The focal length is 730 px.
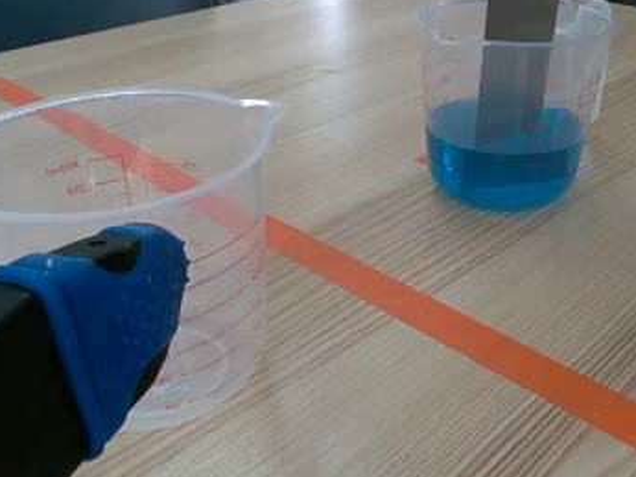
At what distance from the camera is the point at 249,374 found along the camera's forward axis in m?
0.251

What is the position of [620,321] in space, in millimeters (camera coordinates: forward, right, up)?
(272, 119, -33)

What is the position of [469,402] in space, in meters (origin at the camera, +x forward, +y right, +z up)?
(0.239, 0.051, -0.055)

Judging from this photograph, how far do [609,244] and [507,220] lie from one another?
50 millimetres

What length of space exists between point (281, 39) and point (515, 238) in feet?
1.223

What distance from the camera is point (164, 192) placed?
0.265 meters

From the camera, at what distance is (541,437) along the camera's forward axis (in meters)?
0.223

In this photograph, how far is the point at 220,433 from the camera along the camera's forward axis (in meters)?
0.236

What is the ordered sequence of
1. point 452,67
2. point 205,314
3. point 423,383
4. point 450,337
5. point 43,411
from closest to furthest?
point 43,411 < point 205,314 < point 423,383 < point 450,337 < point 452,67

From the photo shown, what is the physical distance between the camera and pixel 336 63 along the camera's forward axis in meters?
0.573

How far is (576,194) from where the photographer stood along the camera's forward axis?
1.201 feet

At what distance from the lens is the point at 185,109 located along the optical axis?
25.4 centimetres

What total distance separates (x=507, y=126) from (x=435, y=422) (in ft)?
0.483

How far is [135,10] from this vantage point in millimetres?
729

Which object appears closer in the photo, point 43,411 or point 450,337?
point 43,411

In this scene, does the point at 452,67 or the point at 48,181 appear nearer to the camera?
the point at 48,181

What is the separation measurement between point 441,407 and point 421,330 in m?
0.042

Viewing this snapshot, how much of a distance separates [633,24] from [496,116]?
43.3cm

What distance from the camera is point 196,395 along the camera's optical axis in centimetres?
23.4

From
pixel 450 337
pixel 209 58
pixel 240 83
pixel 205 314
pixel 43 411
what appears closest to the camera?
pixel 43 411

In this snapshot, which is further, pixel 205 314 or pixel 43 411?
pixel 205 314

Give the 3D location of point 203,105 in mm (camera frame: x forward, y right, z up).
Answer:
(252, -38, 44)

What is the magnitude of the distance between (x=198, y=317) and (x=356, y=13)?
56.0 cm
